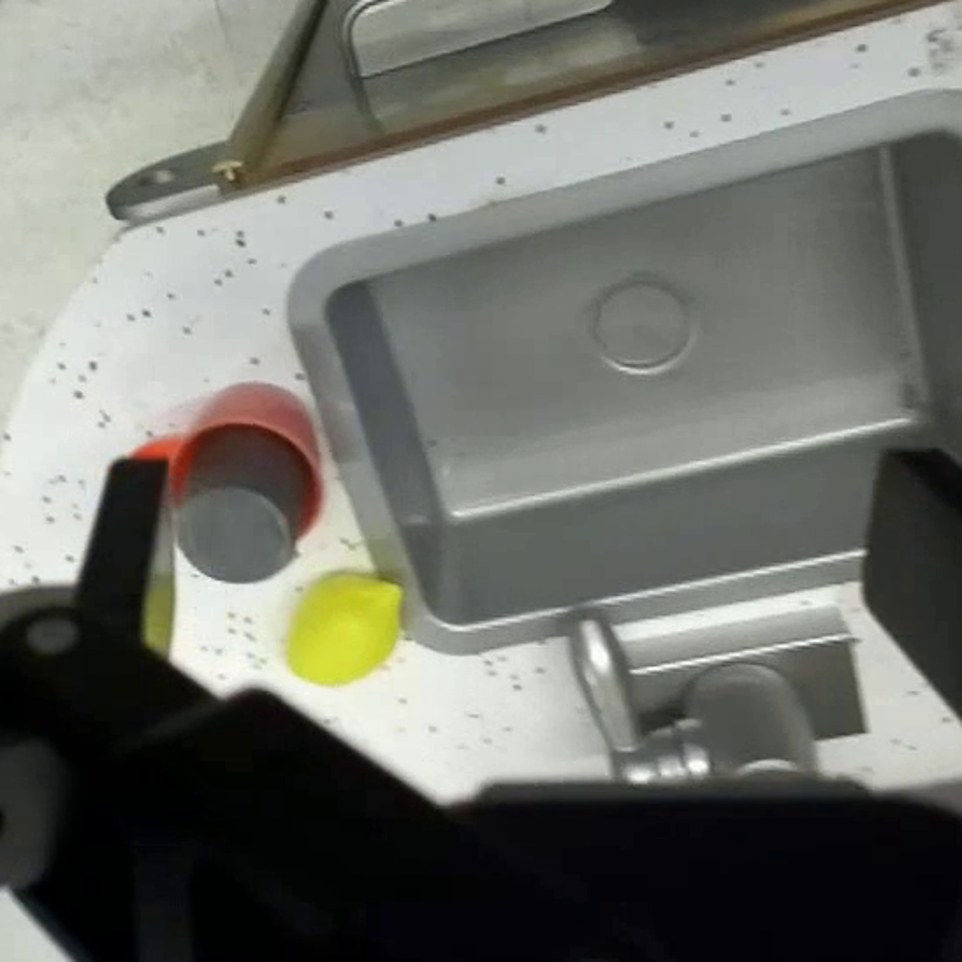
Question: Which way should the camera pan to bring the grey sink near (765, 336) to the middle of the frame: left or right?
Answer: Right.

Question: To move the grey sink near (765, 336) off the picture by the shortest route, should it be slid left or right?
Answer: Right.

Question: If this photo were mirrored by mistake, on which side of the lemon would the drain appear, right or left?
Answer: Left.

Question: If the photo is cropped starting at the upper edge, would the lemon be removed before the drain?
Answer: No.

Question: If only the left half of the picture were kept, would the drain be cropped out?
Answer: Yes.

